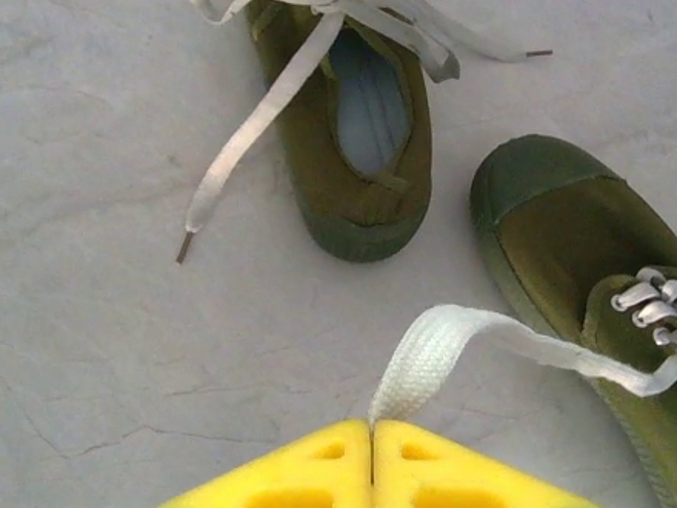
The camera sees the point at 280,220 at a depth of thirteen inches.
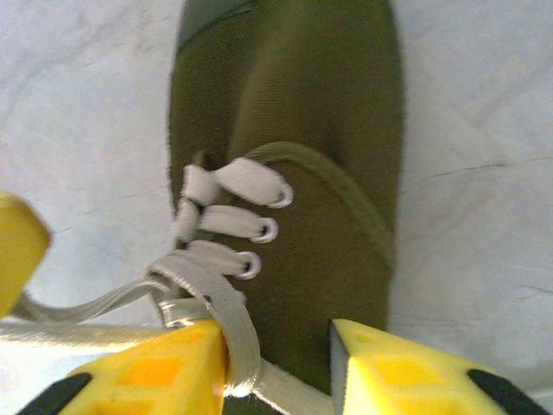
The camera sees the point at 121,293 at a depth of four inches.
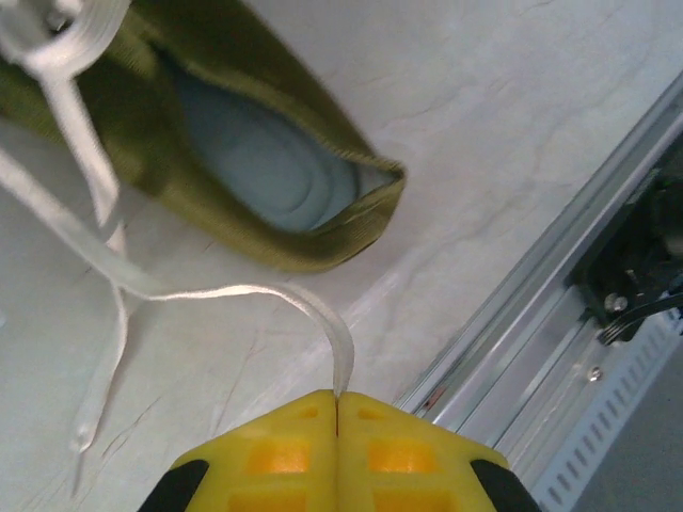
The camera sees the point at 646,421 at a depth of thirteen inches.
